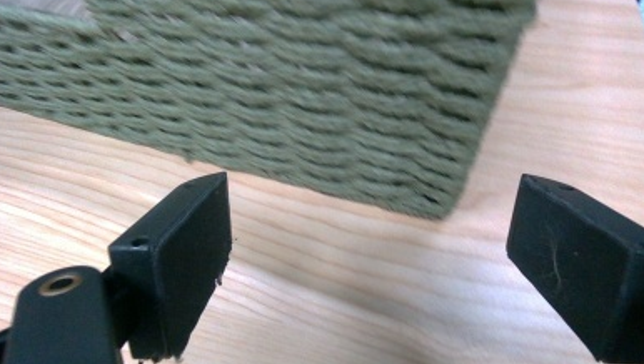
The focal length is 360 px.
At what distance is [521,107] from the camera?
0.203 meters

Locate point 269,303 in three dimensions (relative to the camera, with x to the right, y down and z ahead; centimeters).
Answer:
(-2.1, 4.9, 14.8)

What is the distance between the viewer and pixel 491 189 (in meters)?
0.173

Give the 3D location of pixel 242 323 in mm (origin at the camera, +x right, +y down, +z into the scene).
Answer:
(-31, 56, 145)

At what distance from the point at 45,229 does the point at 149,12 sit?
120 millimetres

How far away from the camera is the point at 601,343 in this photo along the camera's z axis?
0.067 meters

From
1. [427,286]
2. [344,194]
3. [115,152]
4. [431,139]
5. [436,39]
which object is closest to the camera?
[436,39]

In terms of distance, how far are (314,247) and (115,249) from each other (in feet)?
0.342

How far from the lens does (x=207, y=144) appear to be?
17.9cm

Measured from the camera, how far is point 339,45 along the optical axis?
0.110 meters

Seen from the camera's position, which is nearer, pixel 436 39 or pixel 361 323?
pixel 436 39

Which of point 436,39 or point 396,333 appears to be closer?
point 436,39

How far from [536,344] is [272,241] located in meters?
0.112

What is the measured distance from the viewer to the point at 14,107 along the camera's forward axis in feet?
0.750

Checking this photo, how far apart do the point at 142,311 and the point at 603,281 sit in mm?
86

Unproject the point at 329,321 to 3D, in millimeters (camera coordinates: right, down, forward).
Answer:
(3, 55, 142)

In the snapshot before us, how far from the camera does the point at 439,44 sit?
0.099m

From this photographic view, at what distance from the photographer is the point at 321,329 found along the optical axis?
0.141 metres

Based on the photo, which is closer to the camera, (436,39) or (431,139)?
(436,39)

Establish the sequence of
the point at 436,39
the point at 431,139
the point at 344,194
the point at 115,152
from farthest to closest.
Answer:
the point at 115,152
the point at 344,194
the point at 431,139
the point at 436,39

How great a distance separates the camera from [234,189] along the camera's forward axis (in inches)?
7.25

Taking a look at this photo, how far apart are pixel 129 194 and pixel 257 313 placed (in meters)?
0.095

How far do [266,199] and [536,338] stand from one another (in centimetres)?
12.7
